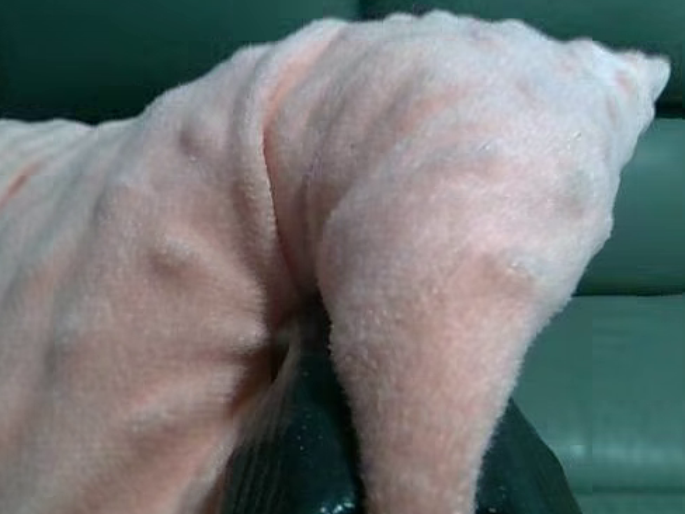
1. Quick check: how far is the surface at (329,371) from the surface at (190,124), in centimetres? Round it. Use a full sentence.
The surface at (329,371) and the surface at (190,124) are 7 centimeters apart.
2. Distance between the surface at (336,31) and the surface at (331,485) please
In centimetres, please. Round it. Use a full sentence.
The surface at (336,31) and the surface at (331,485) sit about 10 centimeters from each other.
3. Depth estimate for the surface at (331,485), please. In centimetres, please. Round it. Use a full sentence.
The scene depth at the surface at (331,485) is 6 centimeters.
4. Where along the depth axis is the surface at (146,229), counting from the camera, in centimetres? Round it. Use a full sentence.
Relative to the camera, the surface at (146,229) sits at a depth of 10 centimeters.
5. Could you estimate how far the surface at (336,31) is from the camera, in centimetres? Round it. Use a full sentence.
Relative to the camera, the surface at (336,31) sits at a depth of 12 centimeters.
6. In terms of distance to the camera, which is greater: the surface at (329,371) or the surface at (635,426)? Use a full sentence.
Ranking the surface at (329,371) and the surface at (635,426) by depth, the farther comes out as the surface at (635,426).
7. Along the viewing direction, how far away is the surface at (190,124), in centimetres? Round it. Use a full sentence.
The camera is separated from the surface at (190,124) by 11 centimeters.
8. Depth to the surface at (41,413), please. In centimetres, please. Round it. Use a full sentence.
The distance between the lens and the surface at (41,413) is 9 centimeters.
